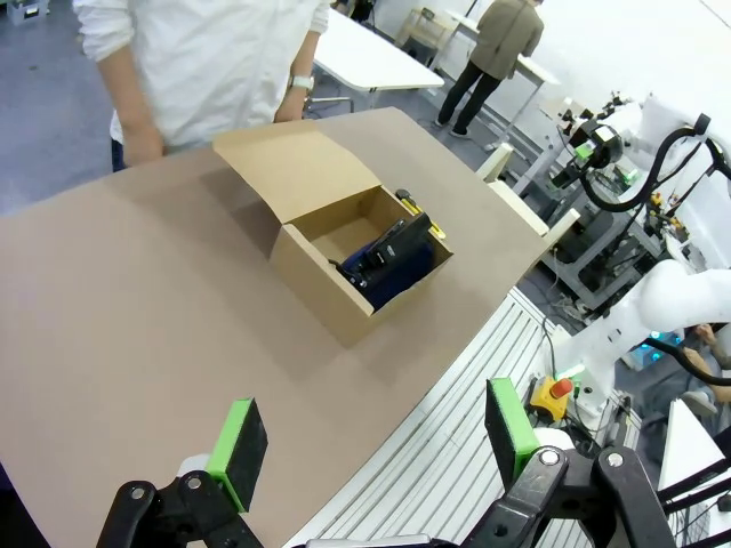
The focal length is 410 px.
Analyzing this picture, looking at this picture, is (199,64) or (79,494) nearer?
(79,494)

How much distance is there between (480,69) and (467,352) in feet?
8.81

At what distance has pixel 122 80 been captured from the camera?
1.839 ft

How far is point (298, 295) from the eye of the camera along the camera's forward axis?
61.3cm

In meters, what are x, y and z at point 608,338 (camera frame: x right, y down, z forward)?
(0.547, 0.132, 0.819)

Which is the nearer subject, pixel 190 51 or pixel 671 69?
pixel 190 51

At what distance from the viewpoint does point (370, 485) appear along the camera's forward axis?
2.013 feet

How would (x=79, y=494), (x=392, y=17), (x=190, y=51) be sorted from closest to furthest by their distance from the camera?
1. (x=79, y=494)
2. (x=190, y=51)
3. (x=392, y=17)

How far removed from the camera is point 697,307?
62.8 cm

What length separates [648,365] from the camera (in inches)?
102.52

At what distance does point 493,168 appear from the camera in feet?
5.15

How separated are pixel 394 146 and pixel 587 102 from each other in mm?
3465

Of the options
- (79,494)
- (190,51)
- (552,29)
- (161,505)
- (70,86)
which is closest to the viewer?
(161,505)

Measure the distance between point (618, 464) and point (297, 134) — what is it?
74.4 cm

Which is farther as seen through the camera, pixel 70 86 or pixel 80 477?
pixel 70 86

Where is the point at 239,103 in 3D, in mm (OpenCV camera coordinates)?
(-253, -355, 754)

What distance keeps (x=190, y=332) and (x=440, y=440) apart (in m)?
0.48

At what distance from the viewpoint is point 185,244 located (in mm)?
580

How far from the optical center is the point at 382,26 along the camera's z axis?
434.1cm

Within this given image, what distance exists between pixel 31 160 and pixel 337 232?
6.002 ft

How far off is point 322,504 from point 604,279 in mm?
2778

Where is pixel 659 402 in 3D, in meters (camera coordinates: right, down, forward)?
(1.807, 0.752, 2.016)

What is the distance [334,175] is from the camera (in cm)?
68.8
